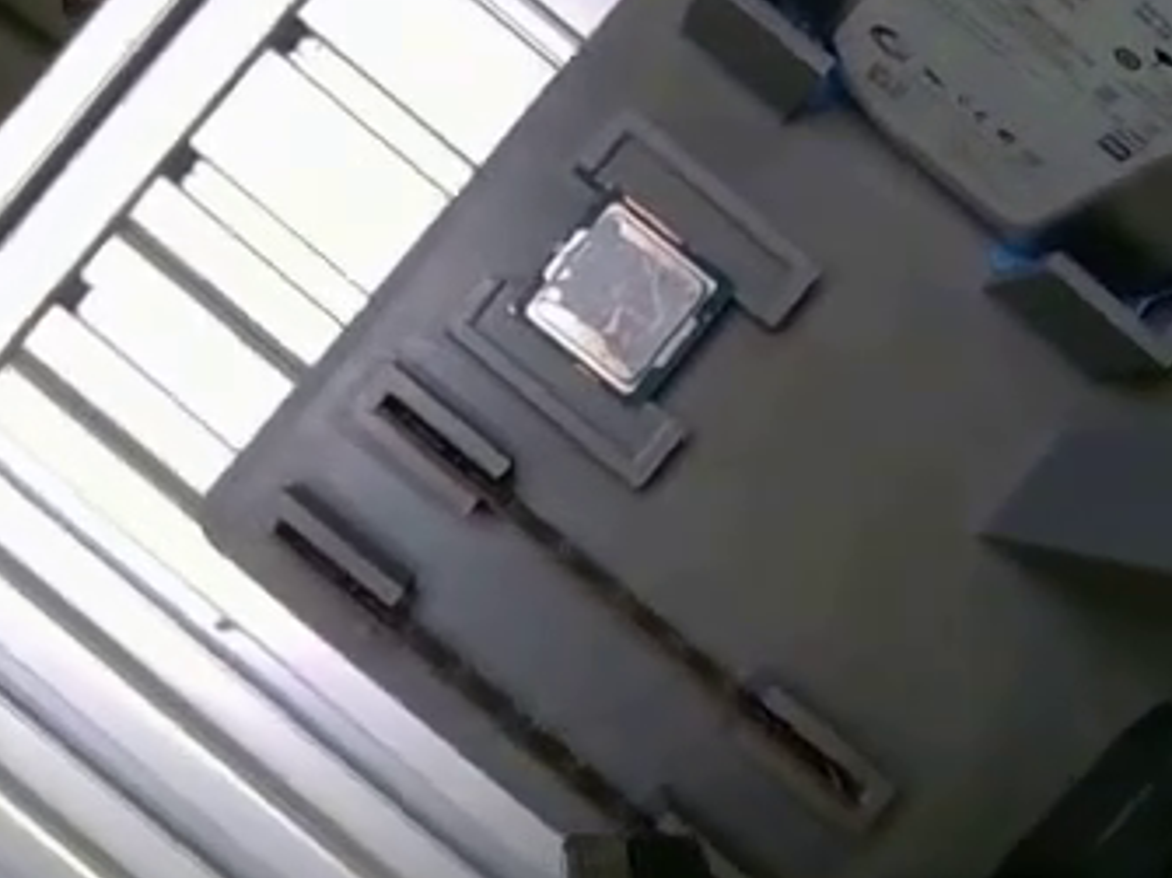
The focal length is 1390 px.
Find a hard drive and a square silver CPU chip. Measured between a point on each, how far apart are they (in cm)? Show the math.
Hard drive: pixel (1100, 8), depth ≈ 21.7 cm
Square silver CPU chip: pixel (620, 299), depth ≈ 30.7 cm
Difference across the image ≈ 7.8 cm
Depth difference = 30.7 - 21.7 = 9.0 cm
Distance = sqrt(difference across the image^2 + depth difference^2) = sqrt(7.8^2 + 9.0^2) = 11.9 cm
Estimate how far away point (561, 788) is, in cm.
32.1
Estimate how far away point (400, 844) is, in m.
0.327
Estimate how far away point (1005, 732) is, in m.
0.321
